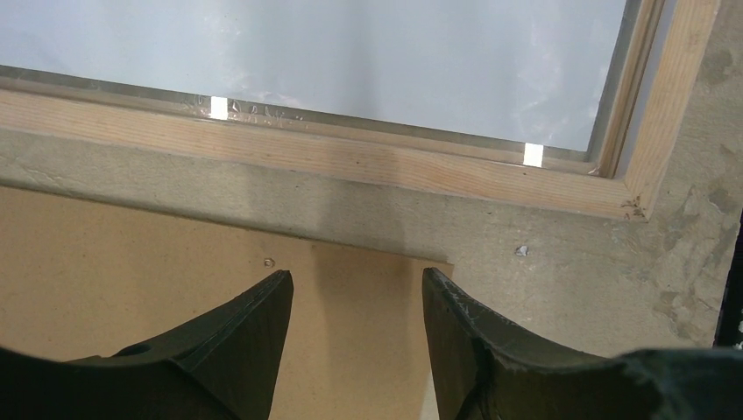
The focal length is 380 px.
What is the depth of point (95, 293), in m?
0.18
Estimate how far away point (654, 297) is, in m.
0.18
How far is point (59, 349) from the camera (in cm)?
18.7
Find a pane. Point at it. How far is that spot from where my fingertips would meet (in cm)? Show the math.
Where the fingertips would meet: at (357, 277), depth ≈ 14.8 cm
Pane: at (488, 69), depth ≈ 15.3 cm
Forward = object depth − fingertip depth = 15.3 − 14.8 = 0.5 cm
Right of the fingertips ≈ 5.3 cm
Down from the fingertips ≈ -8.4 cm
Straight-line distance = √(forward² + right² + down²) = √(0.5² + 5.3² + (-8.4)²) = 9.9 cm
